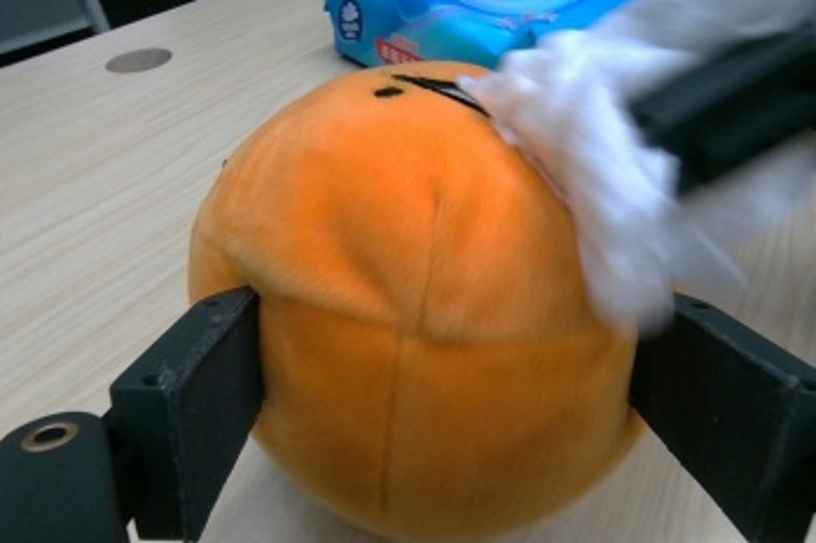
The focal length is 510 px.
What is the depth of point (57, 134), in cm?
31.6
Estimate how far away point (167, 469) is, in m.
0.064
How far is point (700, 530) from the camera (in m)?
0.141
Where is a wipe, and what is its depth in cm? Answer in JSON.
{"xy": [623, 228], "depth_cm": 8.1}
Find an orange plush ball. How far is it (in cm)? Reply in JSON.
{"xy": [447, 420], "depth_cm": 7.7}
